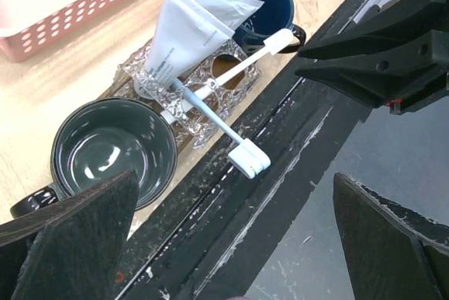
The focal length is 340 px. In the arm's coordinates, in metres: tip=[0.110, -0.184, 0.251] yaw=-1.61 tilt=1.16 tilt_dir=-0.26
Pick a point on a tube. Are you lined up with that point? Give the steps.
Tube: at (231, 6)
Going straight down, the gripper lands at: (162, 193)
Error right in the image ~ 0.025 m
Error up in the image ~ 0.134 m
Image right, in the arm's axes = (cos(yaw), sin(yaw)) = (cos(-1.61), sin(-1.61)) = (-0.039, -0.999)
Image up, in the arm's axes = (-sin(yaw), cos(yaw)) = (0.999, -0.039)
Move = error right * image right + error up * image up = 0.025 * (-0.039, -0.999) + 0.134 * (0.999, -0.039) = (0.133, -0.030) m
Target = tip + move = (0.110, -0.184) + (0.133, -0.030) = (0.243, -0.214) m
Distance to move = sqrt(0.133**2 + (-0.030)**2) = 0.136 m
Lined up (within 0.02 m)? 0.136 >= 0.02, so no
